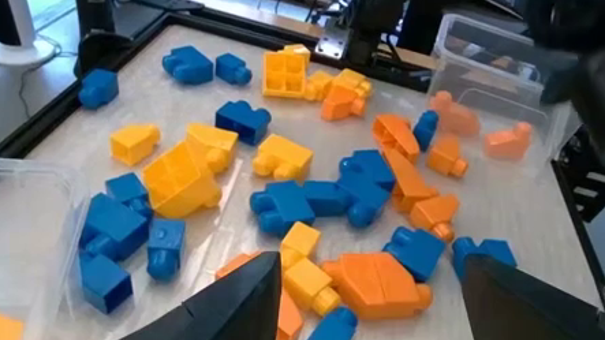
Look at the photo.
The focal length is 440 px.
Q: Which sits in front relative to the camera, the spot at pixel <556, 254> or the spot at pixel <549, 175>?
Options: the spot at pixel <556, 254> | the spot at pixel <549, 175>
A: the spot at pixel <556, 254>
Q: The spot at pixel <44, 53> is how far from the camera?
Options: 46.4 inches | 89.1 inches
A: 89.1 inches
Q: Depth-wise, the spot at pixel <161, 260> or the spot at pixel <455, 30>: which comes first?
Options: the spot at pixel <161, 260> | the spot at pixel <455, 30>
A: the spot at pixel <161, 260>
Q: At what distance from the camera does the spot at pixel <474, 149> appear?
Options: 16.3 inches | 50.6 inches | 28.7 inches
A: 28.7 inches
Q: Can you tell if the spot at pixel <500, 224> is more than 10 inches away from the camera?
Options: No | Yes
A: Yes
